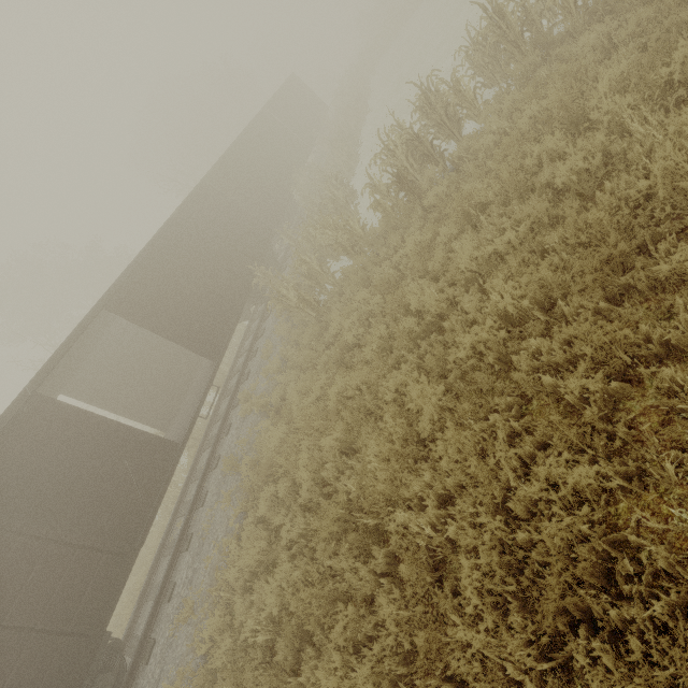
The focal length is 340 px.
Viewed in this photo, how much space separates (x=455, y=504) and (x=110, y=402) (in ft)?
38.8

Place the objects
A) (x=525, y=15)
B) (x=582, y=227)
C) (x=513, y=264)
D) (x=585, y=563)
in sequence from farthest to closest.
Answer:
(x=525, y=15), (x=513, y=264), (x=582, y=227), (x=585, y=563)

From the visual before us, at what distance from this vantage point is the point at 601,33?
18.8 feet

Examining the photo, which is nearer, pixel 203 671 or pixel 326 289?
pixel 203 671

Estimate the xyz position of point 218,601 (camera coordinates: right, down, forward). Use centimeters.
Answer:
(-253, 521, 696)

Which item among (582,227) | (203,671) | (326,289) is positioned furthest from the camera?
(326,289)

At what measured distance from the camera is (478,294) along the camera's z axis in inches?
205

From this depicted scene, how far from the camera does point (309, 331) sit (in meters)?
9.57

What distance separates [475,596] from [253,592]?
178 inches

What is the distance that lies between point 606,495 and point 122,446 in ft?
30.8

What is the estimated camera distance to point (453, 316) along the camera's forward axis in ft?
17.1

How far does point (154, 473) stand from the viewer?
8.47 m

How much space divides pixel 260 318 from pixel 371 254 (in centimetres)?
654

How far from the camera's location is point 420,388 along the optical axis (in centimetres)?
486

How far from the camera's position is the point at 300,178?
19.2 m

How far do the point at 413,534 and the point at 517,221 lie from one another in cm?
487

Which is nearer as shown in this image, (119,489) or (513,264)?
(513,264)

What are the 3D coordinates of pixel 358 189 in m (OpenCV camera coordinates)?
(0.71, -7.54, 16.81)

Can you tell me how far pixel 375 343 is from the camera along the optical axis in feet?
21.4

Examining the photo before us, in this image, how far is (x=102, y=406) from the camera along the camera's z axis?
11391 mm

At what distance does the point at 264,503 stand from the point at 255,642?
2.21m

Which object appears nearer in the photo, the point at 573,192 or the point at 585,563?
the point at 585,563
